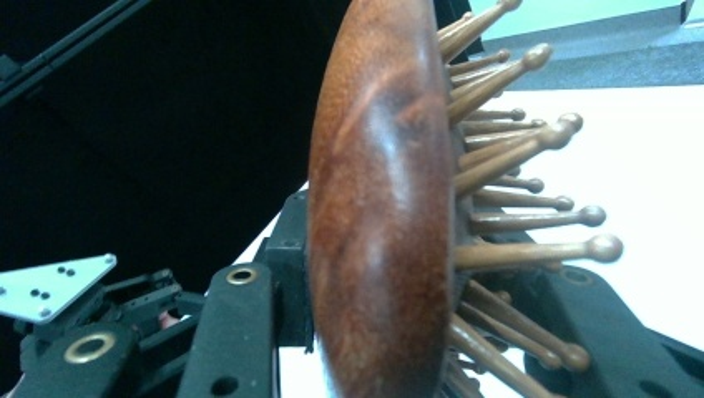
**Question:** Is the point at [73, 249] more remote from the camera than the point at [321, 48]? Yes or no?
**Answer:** No

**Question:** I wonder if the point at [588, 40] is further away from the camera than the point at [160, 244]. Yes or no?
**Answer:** Yes

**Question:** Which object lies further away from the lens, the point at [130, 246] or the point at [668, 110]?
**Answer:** The point at [130, 246]

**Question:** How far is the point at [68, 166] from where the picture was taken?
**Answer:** 95.3cm

